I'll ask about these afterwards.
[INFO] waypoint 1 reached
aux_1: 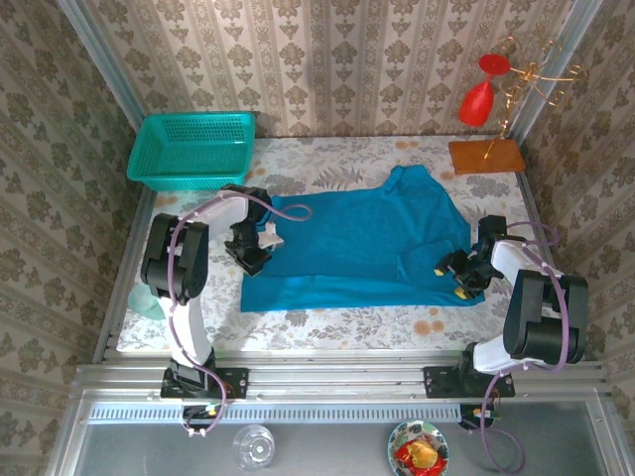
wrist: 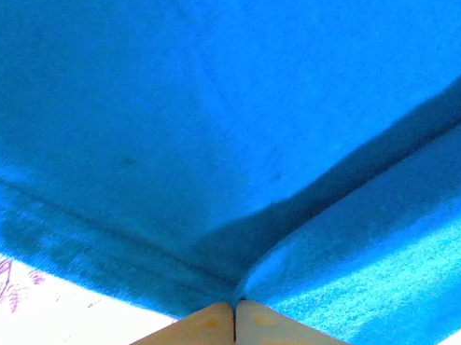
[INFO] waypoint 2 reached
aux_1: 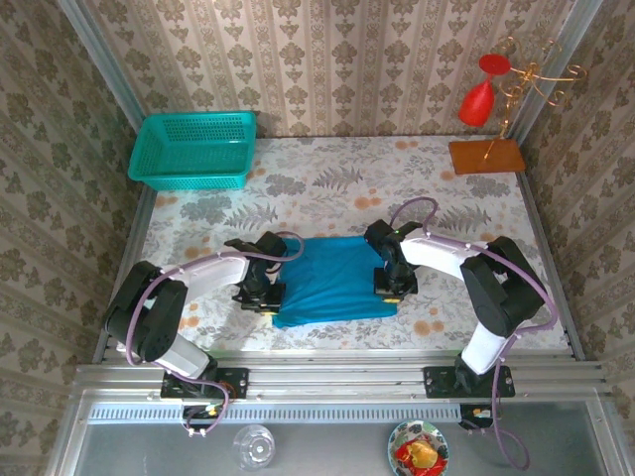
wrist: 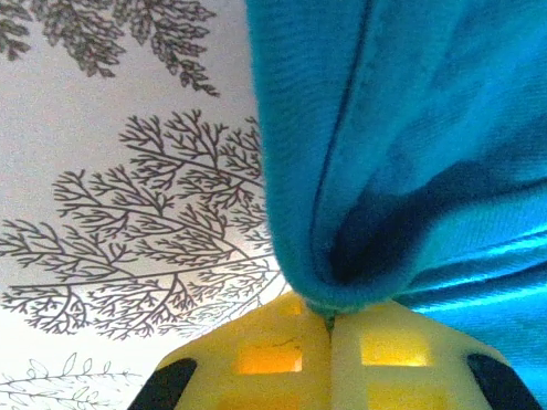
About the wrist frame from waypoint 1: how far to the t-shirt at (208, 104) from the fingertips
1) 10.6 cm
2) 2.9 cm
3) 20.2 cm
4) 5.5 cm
4
